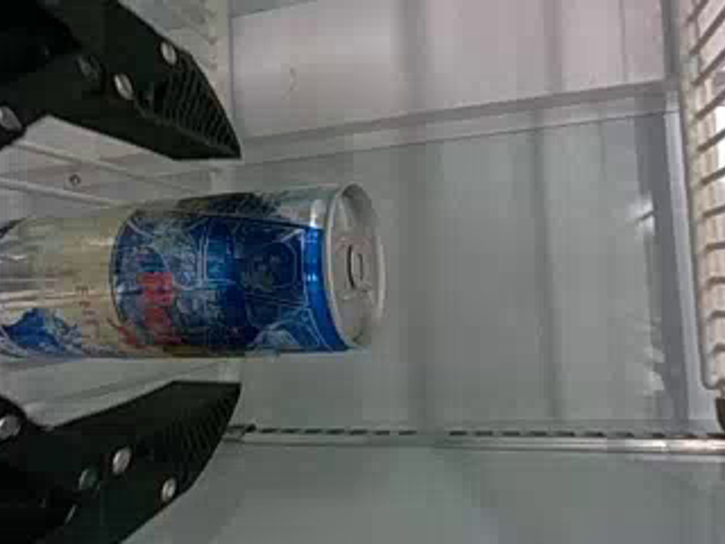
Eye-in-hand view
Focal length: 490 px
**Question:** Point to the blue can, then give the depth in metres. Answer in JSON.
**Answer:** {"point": [241, 275], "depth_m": 0.135}

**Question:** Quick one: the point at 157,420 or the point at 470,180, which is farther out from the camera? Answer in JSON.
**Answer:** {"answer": "point at 470,180"}

